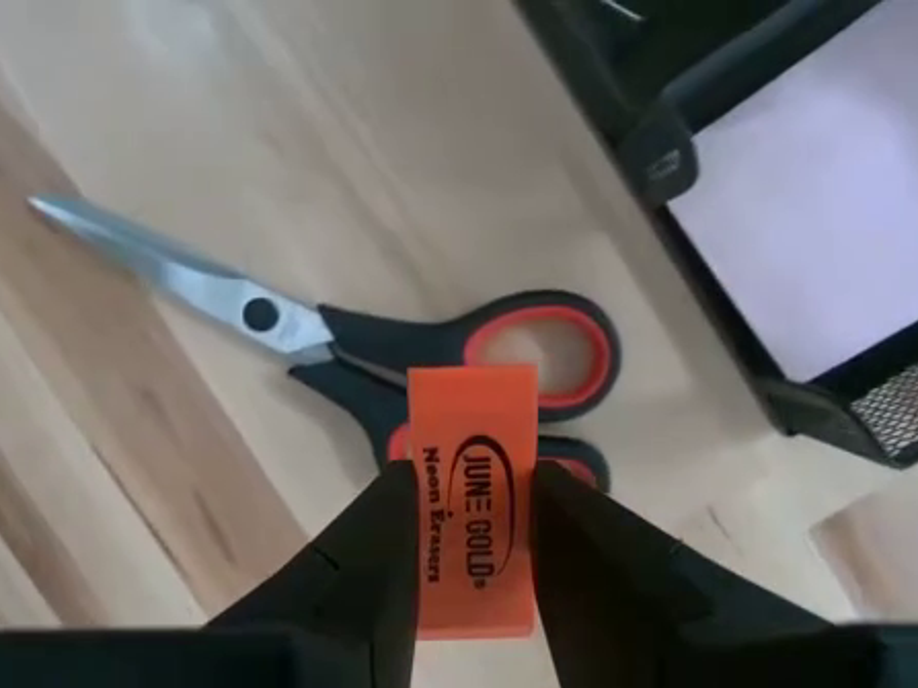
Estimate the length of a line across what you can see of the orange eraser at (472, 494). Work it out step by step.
Actual size ≈ 4.2 cm
Edges: (472, 366), (472, 637)
Size in pixels = 637 - 366 = 271 px
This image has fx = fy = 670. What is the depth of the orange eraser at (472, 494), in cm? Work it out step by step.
Distance = focal length × actual size / size in pixels = 670 × 4.2 / 271 = 10.4 cm
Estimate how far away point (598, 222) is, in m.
0.195
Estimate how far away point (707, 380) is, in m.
0.198
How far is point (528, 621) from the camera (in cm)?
10.2
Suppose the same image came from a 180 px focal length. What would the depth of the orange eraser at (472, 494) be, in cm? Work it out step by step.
Distance = focal length × actual size / size in pixels = 180 × 4.2 / 271 = 2.8 cm
